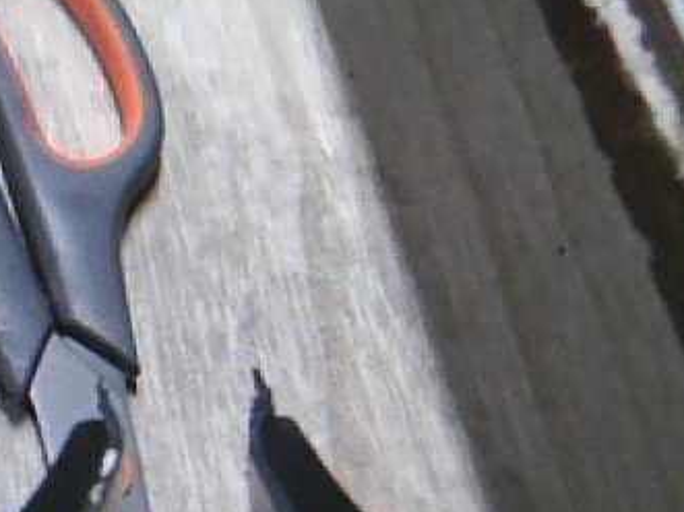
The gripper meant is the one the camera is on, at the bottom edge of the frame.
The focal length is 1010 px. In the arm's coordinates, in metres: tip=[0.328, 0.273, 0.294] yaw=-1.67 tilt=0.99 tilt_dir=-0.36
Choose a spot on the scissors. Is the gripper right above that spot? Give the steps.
Scissors: at (38, 292)
Going straight down, the gripper lands at: (201, 492)
Error right in the picture ~ -0.012 m
Error up in the picture ~ 0.048 m
Picture right, in the arm's axes = (cos(yaw), sin(yaw)) = (cos(-1.67), sin(-1.67)) = (-0.099, -0.995)
Picture up, in the arm's axes = (-sin(yaw), cos(yaw)) = (0.995, -0.099)
Move = error right * picture right + error up * picture up = -0.012 * (-0.099, -0.995) + 0.048 * (0.995, -0.099) = (0.049, 0.007) m
New position = tip + move = (0.328, 0.273) + (0.049, 0.007) = (0.377, 0.280) m
Distance to move = sqrt(0.049**2 + 0.007**2) = 0.049 m
Lined up (within 0.02 m)? 0.049 >= 0.02, so no
